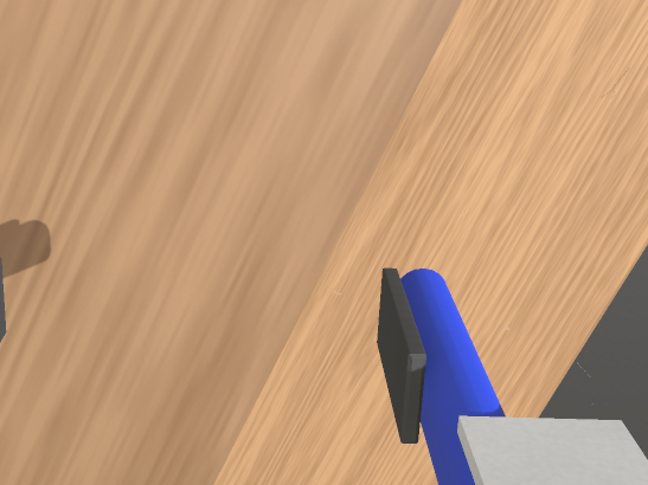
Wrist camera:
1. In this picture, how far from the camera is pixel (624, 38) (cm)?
Close to 28.7 centimeters.
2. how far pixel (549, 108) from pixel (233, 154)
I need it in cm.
Approximately 9.5 centimeters.
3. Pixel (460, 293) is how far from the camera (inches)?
About 12.3 inches from the camera.
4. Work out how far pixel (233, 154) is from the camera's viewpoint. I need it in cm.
Approximately 29.2 centimeters.
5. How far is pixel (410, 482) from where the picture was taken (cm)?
Looks like 33.3 centimeters.
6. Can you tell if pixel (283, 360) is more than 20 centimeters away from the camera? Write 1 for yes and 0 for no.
1
